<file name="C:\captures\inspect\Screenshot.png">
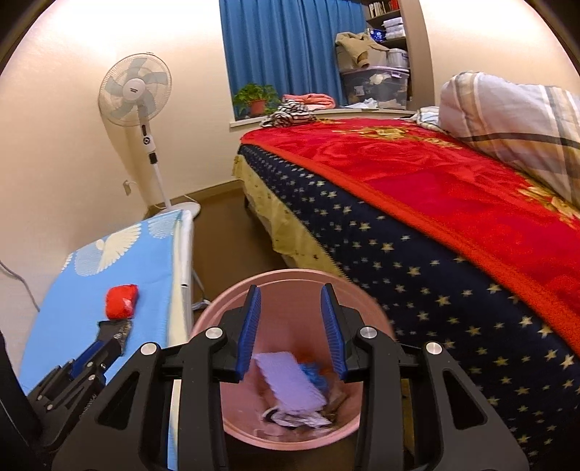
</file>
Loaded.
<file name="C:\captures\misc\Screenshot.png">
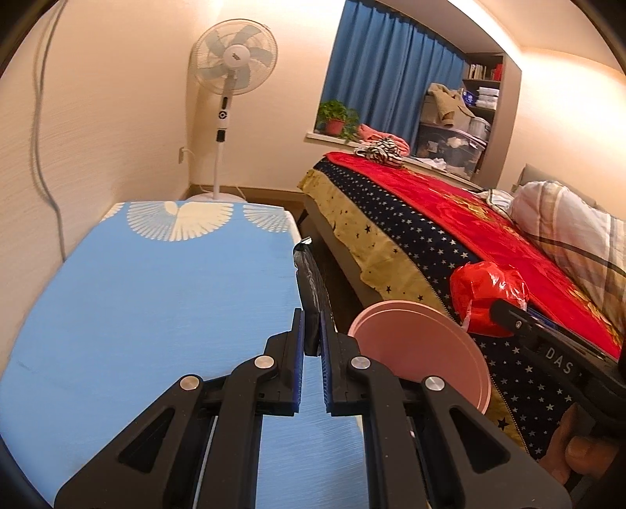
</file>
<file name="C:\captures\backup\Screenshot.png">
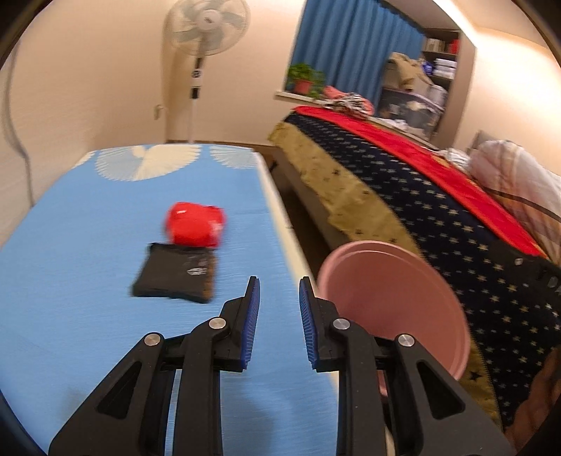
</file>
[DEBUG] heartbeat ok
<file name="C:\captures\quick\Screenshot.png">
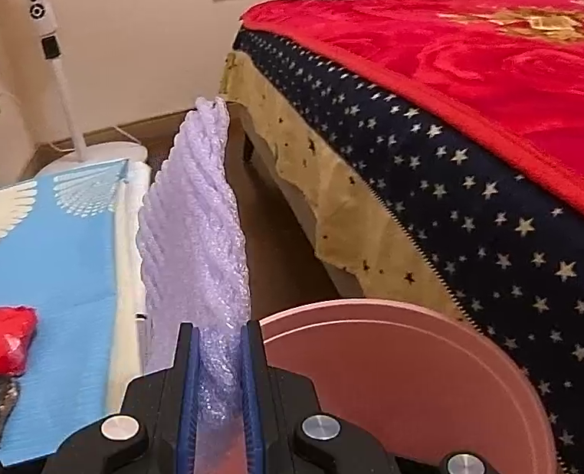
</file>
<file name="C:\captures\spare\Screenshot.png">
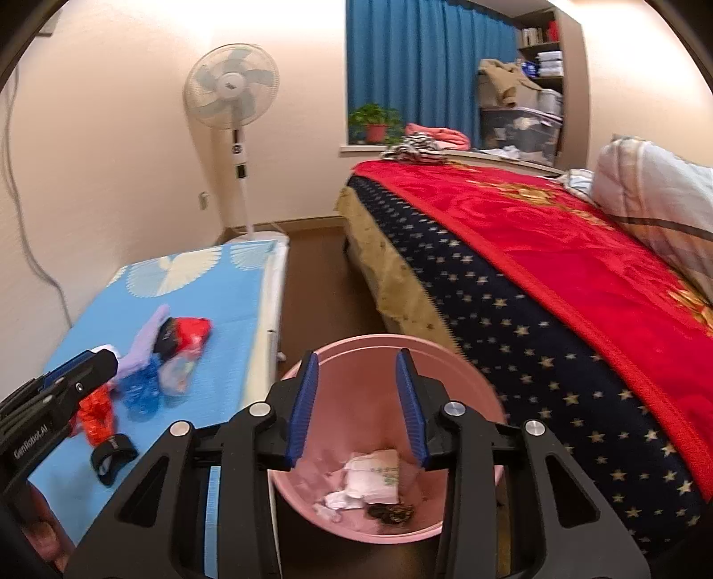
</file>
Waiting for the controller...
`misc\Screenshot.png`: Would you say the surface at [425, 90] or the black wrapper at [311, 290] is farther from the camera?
Farther: the surface at [425, 90]
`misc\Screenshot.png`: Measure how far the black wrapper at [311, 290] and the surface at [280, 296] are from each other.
It comes to 224 mm.
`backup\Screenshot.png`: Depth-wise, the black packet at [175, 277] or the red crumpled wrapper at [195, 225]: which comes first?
The black packet is nearer the lens.
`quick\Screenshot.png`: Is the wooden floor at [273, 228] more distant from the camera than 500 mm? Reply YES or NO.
YES.
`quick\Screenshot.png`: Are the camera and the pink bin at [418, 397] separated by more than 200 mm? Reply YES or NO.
YES.
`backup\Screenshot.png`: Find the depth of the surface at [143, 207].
Around 274 mm.
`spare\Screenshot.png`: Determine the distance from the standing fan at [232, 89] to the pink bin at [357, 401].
Straight line: 1265 mm.
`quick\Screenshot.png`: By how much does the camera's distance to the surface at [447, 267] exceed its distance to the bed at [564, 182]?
Just about 111 mm.
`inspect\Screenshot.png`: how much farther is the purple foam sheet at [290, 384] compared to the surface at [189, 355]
By about 263 mm.
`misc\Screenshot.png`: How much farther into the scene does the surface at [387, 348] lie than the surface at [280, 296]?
87 mm, approximately.
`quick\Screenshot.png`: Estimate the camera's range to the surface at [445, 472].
About 70 mm from the camera.
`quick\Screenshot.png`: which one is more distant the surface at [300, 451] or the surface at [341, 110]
Looks like the surface at [341, 110].
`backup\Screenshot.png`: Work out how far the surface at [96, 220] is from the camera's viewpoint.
Depth: 226 mm.
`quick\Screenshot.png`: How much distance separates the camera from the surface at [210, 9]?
1454 mm or so.
